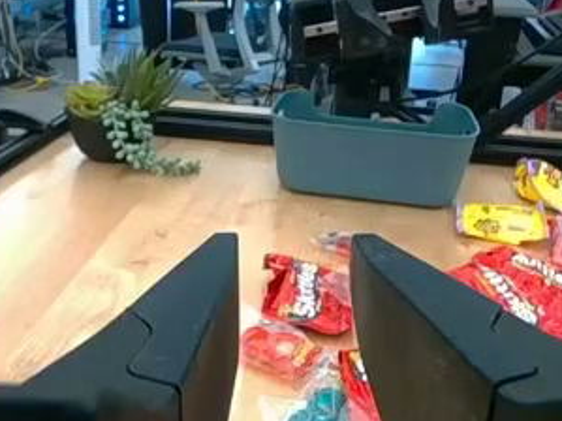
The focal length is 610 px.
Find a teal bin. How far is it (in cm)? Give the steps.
Location: (365, 158)
Edge pixels: (274, 140), (469, 158)
Apparent size = √((469 - 274)² + (158 - 140)²) = 196 px
True size ≈ 18.7 cm
Depth = focal length × true size / apparent size = 610 × 18.7 / 196 = 58.2 cm
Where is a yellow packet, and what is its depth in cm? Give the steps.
Location: (512, 224)
Edge pixels: (457, 222), (545, 226)
Apparent size = √((545 - 457)² + (226 - 222)²) = 88 px
True size ≈ 7.7 cm
Depth = focal length × true size / apparent size = 610 × 7.7 / 88 = 53.4 cm
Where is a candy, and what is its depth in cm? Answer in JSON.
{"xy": [540, 183], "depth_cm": 62.5}
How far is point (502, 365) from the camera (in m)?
0.061
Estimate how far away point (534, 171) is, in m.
0.641
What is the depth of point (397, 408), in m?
0.087
